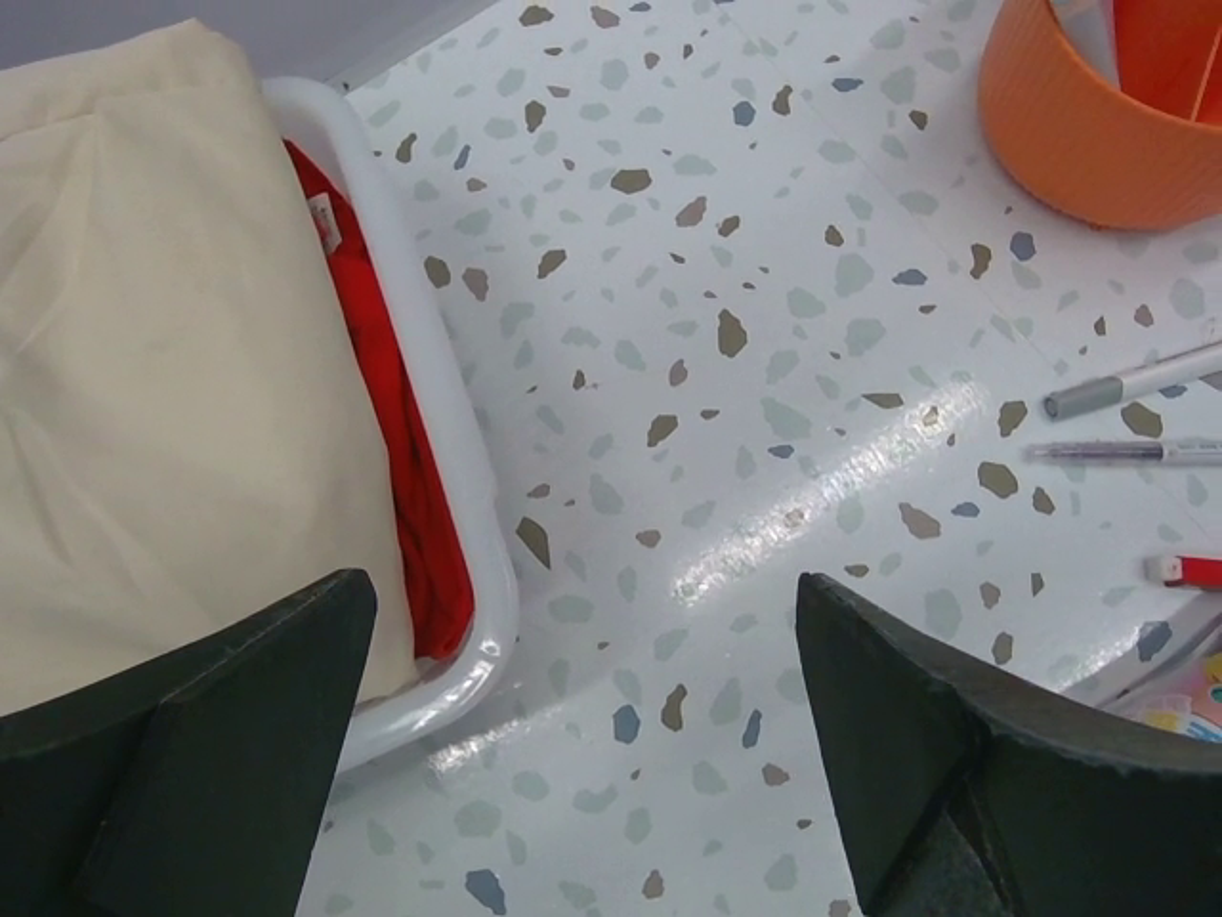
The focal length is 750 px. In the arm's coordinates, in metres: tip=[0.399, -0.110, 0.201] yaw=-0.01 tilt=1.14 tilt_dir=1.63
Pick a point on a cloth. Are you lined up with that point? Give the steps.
Cloth: at (193, 449)
Spot straight below the gripper: (657, 642)
Error right in the picture: about -0.133 m
Error up in the picture: about 0.050 m
Picture right, in the arm's axes = (cos(yaw), sin(yaw)) = (cos(-0.01), sin(-0.01)) = (1.000, -0.010)
Picture up, in the arm's axes = (-sin(yaw), cos(yaw)) = (0.010, 1.000)
Move = error right * picture right + error up * picture up = -0.133 * (1.000, -0.010) + 0.050 * (0.010, 1.000) = (-0.133, 0.051) m
Target = tip + move = (0.399, -0.110) + (-0.133, 0.051) = (0.266, -0.059) m
Length of the move = sqrt((-0.133)^2 + 0.051^2) = 0.142 m
Lined up (within 0.02 m)? 0.142 >= 0.02, so no
